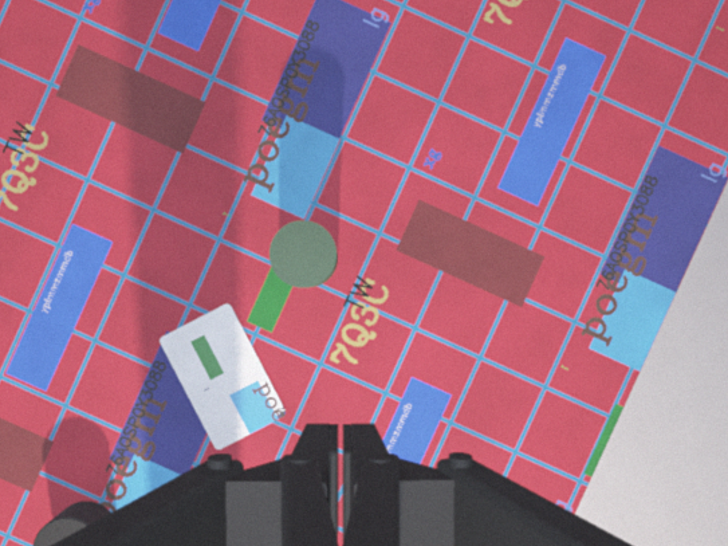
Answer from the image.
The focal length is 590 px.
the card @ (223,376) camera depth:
395 mm
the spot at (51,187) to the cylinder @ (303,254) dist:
188 mm
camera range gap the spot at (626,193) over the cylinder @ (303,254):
58 mm
